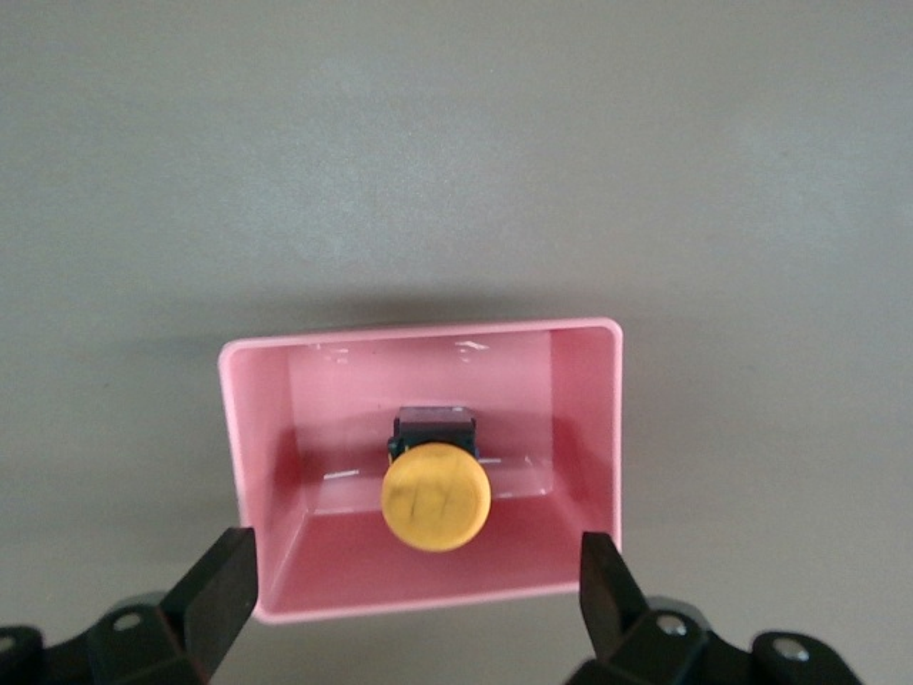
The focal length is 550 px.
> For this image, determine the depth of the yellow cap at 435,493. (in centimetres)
19.3 cm
